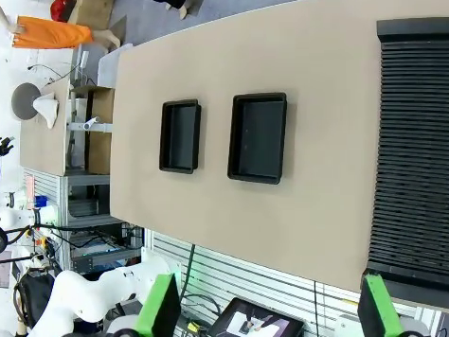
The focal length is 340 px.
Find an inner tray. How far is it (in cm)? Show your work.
Pixel: (259, 114)
Opposite edges: (254, 182), (260, 93)
Size in pixels = sqrt((260 - 254)^2 + (182 - 93)^2) = 89 px
Actual size ≈ 19.1 cm
Depth = focal length * actual size / size in pixels = 340 * 19.1 / 89 = 73.0 cm
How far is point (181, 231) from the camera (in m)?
0.916
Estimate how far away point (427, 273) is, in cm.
52.4
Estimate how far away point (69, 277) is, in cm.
88.2
